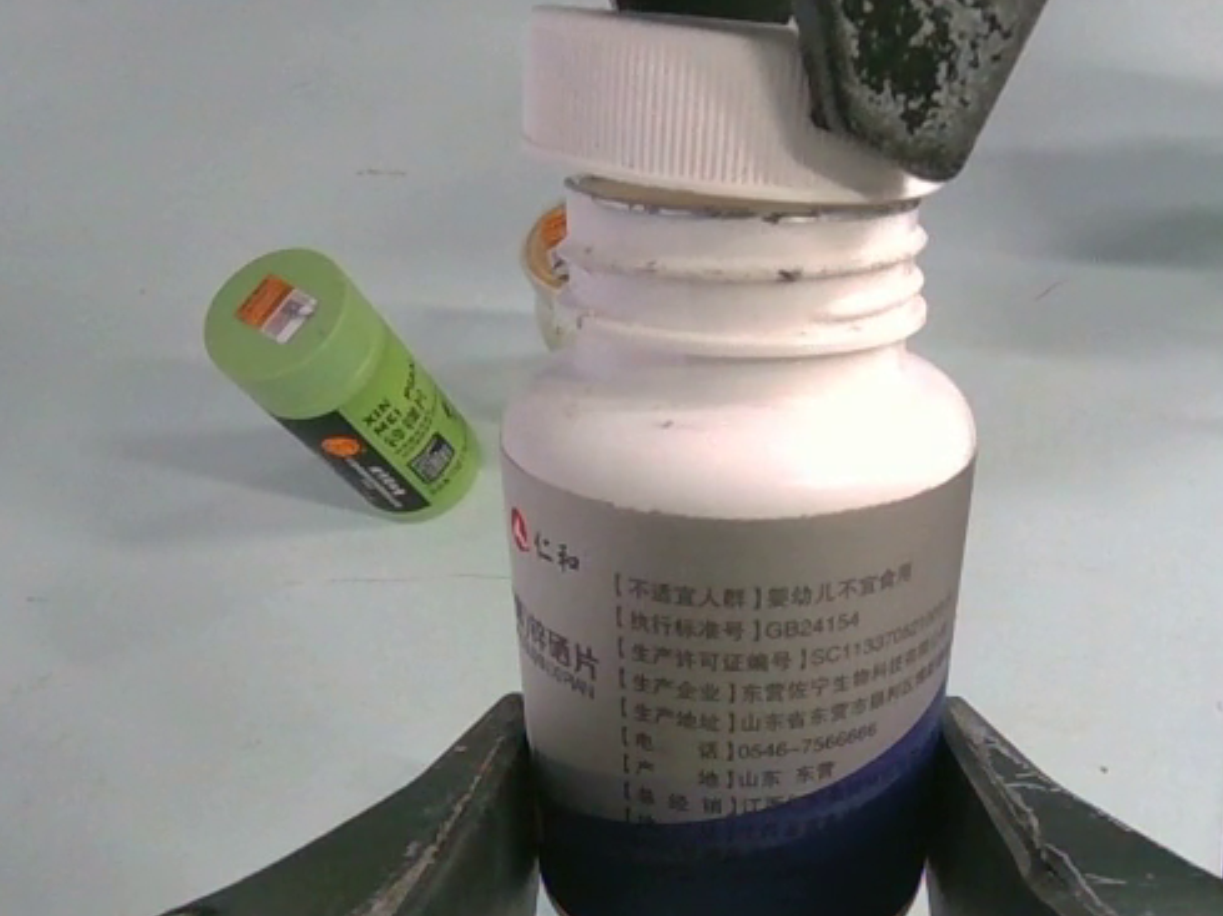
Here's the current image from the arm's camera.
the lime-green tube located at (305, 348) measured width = 4.6 cm
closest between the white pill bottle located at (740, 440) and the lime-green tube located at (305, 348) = the white pill bottle
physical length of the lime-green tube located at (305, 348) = 10.9 cm
